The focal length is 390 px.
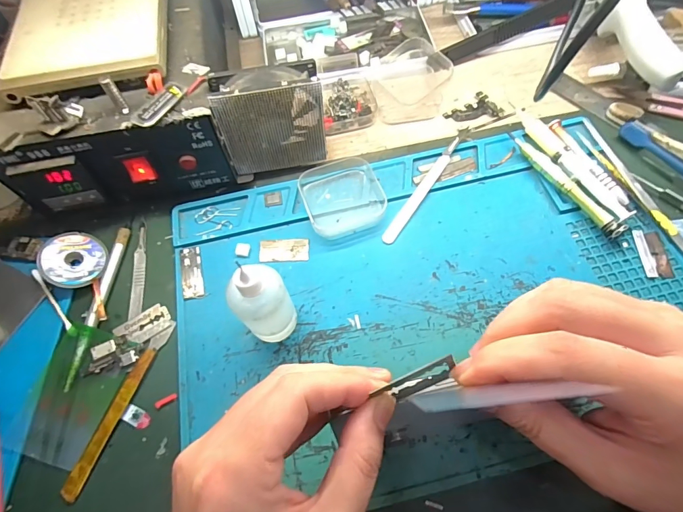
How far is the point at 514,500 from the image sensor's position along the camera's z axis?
228 millimetres

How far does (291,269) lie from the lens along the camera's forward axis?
0.303 meters

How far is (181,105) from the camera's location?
270 millimetres

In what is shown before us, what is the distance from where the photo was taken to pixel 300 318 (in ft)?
0.933

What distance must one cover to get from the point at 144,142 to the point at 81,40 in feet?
0.290

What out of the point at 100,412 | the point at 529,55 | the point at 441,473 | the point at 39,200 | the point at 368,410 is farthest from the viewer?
the point at 529,55

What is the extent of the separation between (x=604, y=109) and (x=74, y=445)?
1.645ft

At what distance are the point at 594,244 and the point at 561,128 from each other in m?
0.109

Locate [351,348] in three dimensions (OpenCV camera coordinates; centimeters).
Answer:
(0.7, 6.5, 27.3)

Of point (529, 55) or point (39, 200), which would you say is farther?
point (529, 55)

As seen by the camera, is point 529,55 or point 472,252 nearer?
point 472,252

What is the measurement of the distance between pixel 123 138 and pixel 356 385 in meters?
0.232

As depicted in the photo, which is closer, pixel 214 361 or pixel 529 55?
pixel 214 361

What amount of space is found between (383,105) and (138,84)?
21.1 cm

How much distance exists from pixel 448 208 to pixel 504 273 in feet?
0.224

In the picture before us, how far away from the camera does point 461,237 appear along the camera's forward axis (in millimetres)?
308

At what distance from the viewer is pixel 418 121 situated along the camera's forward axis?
37.4 centimetres

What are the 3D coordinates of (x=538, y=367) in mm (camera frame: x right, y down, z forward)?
(73, 41, 144)

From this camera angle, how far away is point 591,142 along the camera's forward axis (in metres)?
0.331

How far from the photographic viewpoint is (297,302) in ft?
0.952

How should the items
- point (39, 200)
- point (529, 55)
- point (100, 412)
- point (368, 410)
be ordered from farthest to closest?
point (529, 55), point (39, 200), point (100, 412), point (368, 410)

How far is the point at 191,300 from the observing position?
0.970 feet

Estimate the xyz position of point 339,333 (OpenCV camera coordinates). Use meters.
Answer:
(-0.002, 0.055, 0.278)
